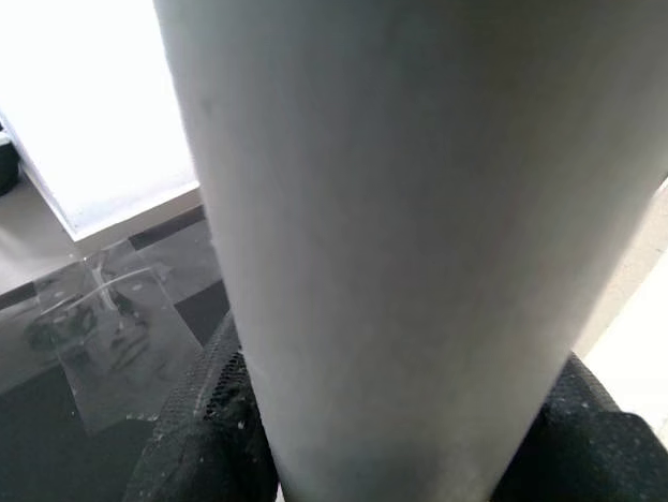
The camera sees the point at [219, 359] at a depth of 2.6 inches.
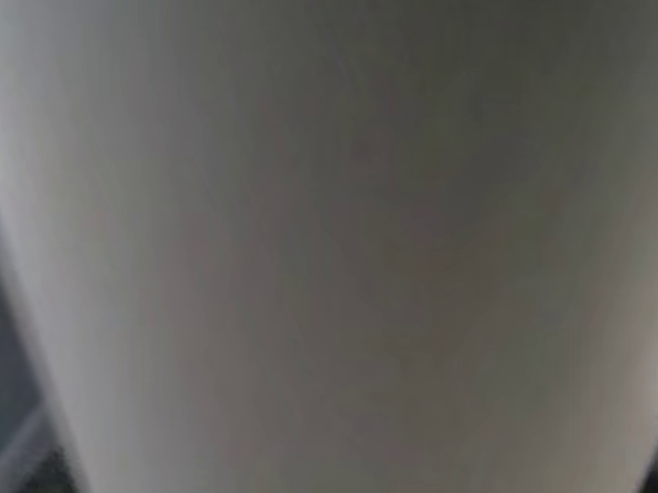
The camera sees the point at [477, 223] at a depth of 1.8 inches.
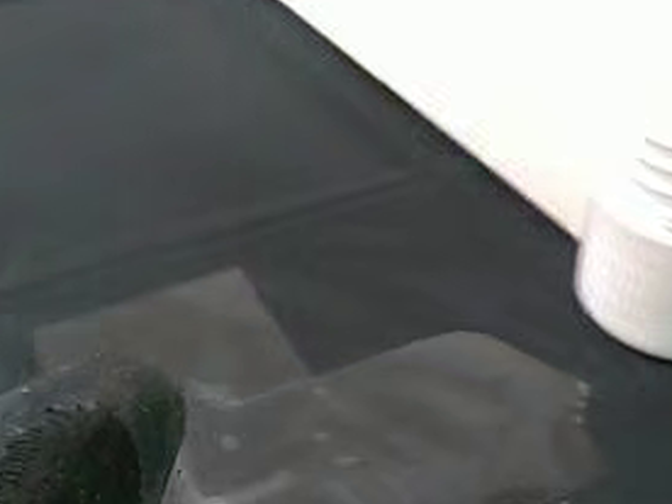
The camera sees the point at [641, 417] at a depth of 9.6 inches.
